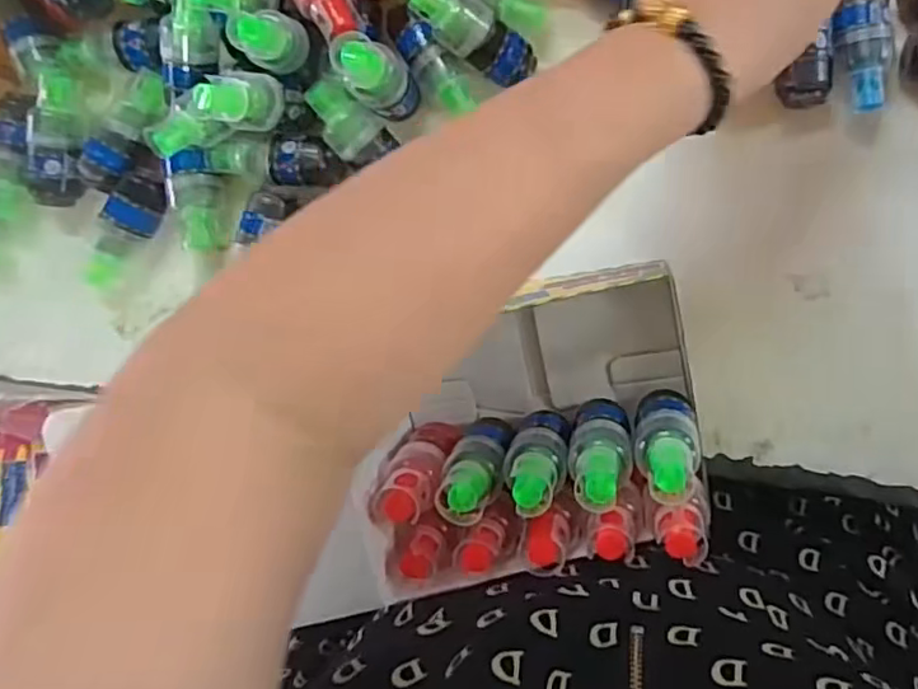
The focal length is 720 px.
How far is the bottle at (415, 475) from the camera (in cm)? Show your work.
Endpoints: (432, 422), (389, 528)
Actual span: about 5.9 cm
Span in the image = sqrt((432 - 389)^2 + (528 - 422)^2) = 114 px
Depth = focal length * actual span / span in the image = 720 * 5.9 / 114 = 37.3 cm
